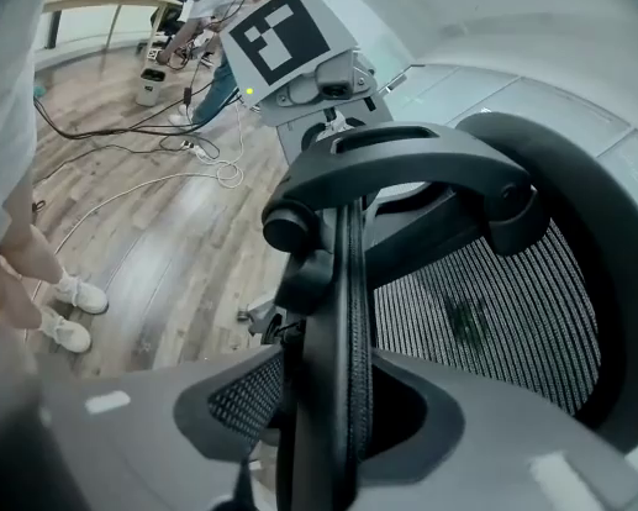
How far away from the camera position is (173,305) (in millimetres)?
686

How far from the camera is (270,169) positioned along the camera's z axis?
1665 mm

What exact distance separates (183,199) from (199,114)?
35.57 inches

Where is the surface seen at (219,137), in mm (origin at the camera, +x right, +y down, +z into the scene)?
(-844, -1000, 1320)

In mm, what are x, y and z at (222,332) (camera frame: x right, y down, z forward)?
(-461, 368, 795)

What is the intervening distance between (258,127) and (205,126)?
0.747 metres

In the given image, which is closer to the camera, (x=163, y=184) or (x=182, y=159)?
(x=163, y=184)

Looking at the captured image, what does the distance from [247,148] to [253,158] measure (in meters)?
0.126

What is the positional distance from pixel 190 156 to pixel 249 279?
3.133 ft

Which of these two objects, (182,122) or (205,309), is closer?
(205,309)

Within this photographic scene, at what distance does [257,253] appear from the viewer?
1152 mm

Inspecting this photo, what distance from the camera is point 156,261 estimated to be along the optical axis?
27.51 inches

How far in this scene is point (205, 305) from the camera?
2.609 feet

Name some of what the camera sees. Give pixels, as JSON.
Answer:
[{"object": "office chair", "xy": [491, 320]}]

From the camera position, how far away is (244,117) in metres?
1.734

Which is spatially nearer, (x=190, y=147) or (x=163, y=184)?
(x=163, y=184)

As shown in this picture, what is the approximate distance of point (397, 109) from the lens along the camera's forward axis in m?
2.013

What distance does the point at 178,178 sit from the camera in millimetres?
929
